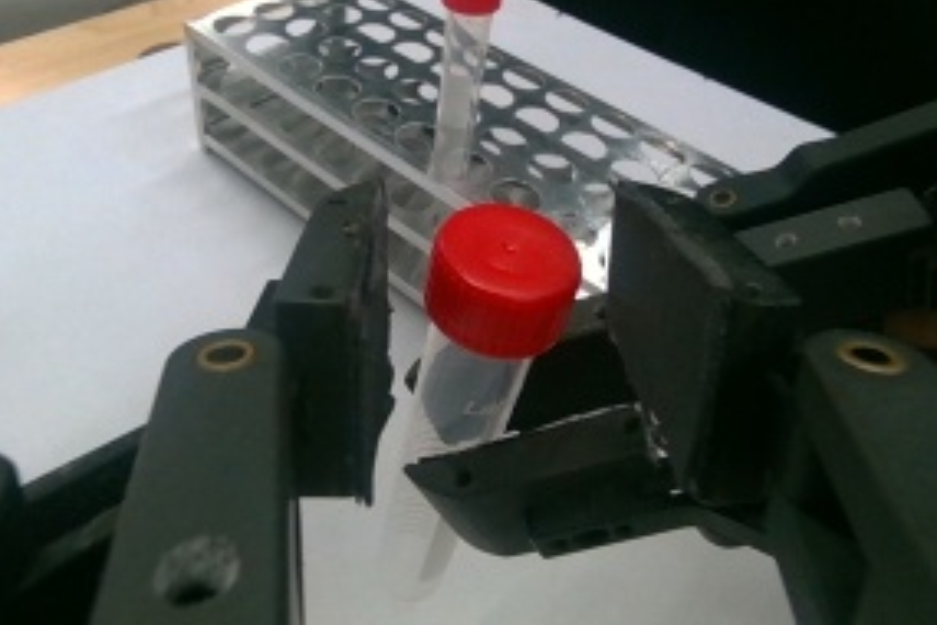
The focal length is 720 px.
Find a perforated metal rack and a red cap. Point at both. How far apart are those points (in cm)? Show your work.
Perforated metal rack: at (313, 57), depth ≈ 31.5 cm
Red cap: at (507, 264), depth ≈ 10.0 cm
Offset in the image plane ≈ 10.2 cm
Depth offset = 31.5 − 10.0 = 21.5 cm
Distance = √(offset in the image plane² + depth offset²) = √(10.2² + 21.5²) = 23.8 cm
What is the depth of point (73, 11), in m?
1.84
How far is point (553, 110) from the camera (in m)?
0.30
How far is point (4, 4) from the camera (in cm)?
182.6
